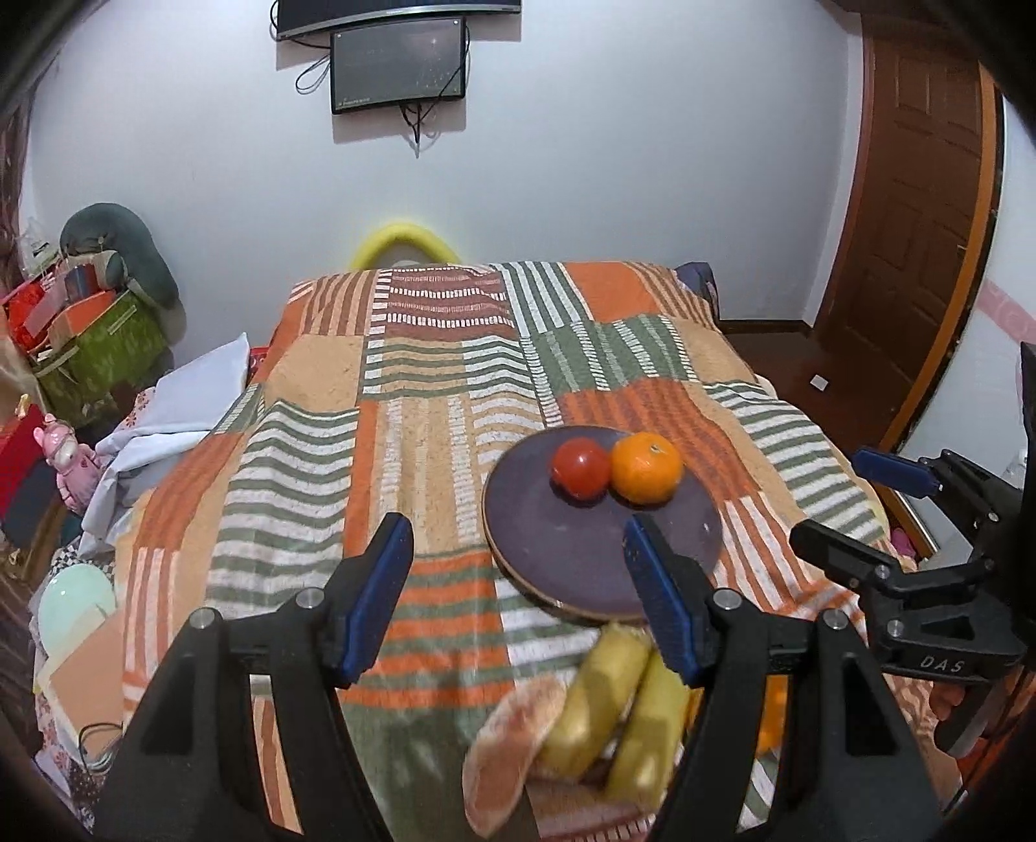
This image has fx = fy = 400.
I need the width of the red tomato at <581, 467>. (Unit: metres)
About 0.050 m

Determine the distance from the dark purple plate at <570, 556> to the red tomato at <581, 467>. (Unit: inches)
About 2.7 in

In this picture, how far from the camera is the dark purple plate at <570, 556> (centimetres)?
About 27.7 cm

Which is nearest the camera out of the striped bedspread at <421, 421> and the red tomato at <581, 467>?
The red tomato

